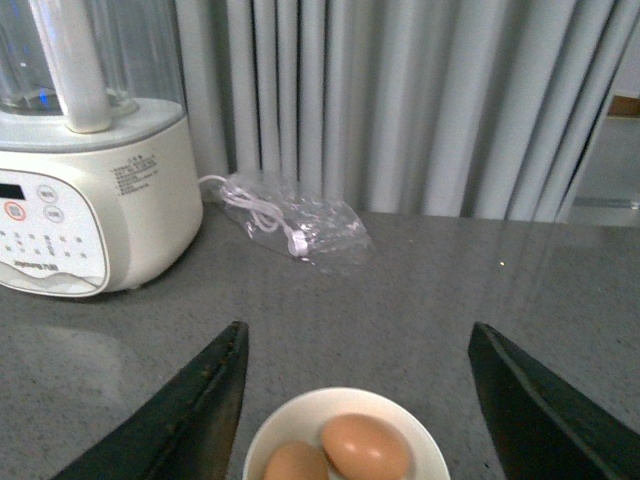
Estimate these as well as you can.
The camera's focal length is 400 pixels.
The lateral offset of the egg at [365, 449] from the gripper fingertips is 2.0cm right.
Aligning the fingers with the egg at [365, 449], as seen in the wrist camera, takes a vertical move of 16.5cm down.
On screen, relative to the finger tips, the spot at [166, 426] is lower.
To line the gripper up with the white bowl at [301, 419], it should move 2.1cm left and 16.7cm down.
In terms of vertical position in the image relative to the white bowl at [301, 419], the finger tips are further up.
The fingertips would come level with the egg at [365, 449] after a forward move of 7.4cm.
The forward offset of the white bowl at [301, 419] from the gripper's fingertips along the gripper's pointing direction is 9.7cm.
